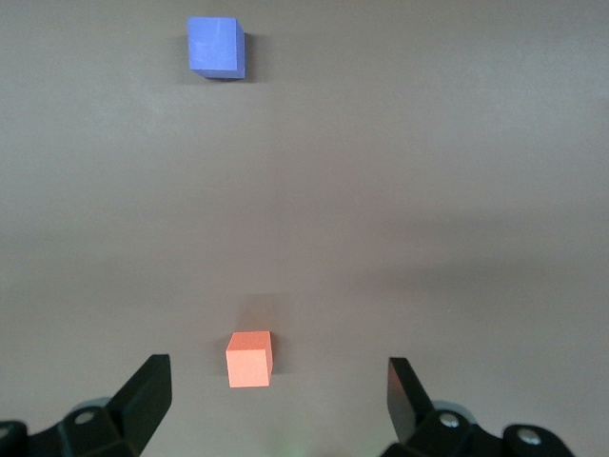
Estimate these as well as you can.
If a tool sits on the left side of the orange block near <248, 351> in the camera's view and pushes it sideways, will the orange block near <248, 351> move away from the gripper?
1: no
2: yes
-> 1
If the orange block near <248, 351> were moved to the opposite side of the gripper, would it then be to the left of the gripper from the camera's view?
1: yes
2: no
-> 2
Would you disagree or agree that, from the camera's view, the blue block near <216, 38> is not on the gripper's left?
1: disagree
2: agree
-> 1
